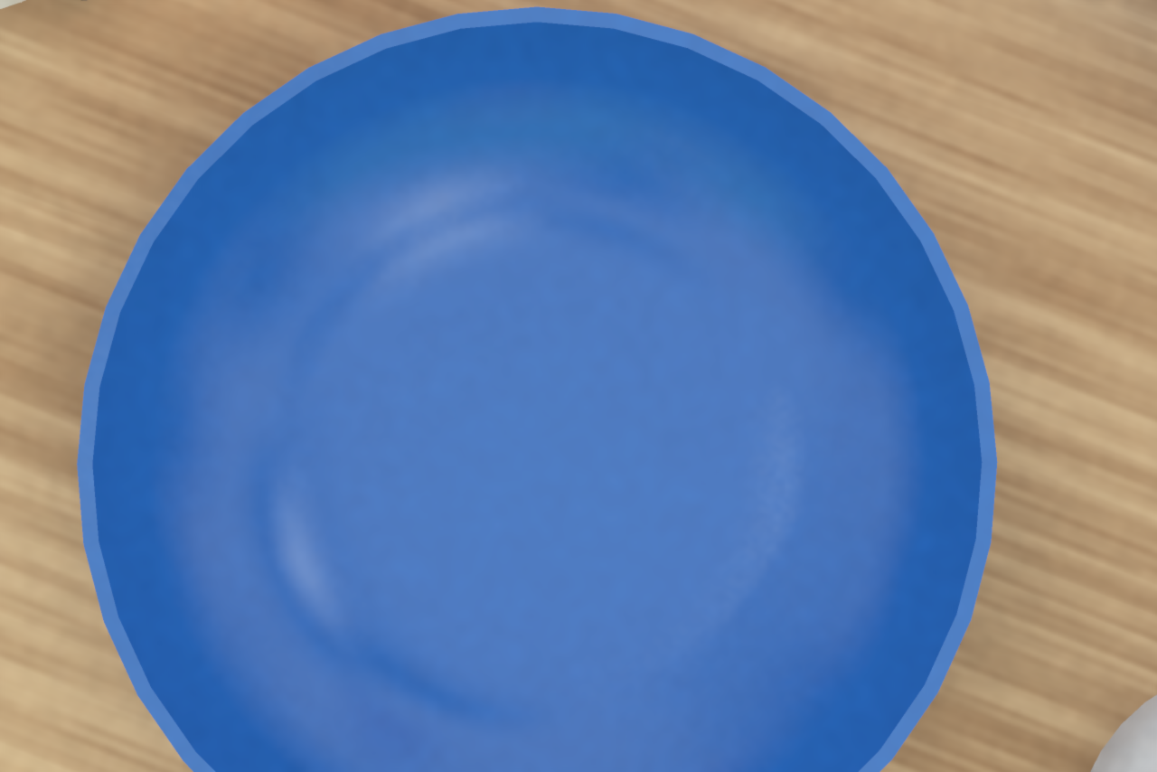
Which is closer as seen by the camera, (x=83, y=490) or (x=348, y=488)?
(x=83, y=490)

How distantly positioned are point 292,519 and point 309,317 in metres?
0.042

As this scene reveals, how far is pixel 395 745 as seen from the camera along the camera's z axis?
1.940 ft

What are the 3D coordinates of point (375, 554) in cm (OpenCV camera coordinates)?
(-4.2, 3.5, 60.2)

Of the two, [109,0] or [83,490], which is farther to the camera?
[109,0]

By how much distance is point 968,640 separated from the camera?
0.606 m

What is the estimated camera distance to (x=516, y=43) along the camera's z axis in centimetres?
57.8

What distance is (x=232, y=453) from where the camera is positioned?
1.952 feet

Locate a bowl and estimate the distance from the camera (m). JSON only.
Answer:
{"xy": [537, 421], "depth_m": 0.604}

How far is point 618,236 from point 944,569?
0.097 m

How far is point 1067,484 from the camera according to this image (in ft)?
1.995

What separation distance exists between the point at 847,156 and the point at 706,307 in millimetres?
51

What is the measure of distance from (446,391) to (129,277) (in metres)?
0.073

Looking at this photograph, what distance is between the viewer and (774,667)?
0.593 m

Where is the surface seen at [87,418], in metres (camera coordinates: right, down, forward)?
(-0.096, 0.006, 0.567)

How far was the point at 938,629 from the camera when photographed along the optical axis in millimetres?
570

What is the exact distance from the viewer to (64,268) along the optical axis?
60.9 cm
